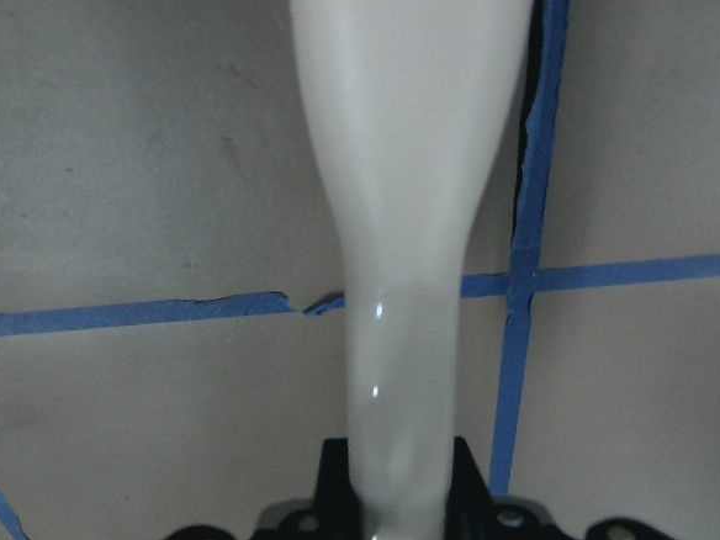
* **deeper of pixel <372, 8> and pixel <164, 5>:** pixel <164, 5>
* **distant one of pixel <73, 536>, pixel <158, 339>:** pixel <73, 536>
* **pixel <646, 483> distance from lens (centimeters):** 27.9
* **estimated depth of pixel <101, 529> (centimeters):** 28.6
* **measured depth of pixel <676, 268> (centimeters):** 20.2
* **3D distance between pixel <101, 529> and pixel <158, 339> (centimeters):** 13.8
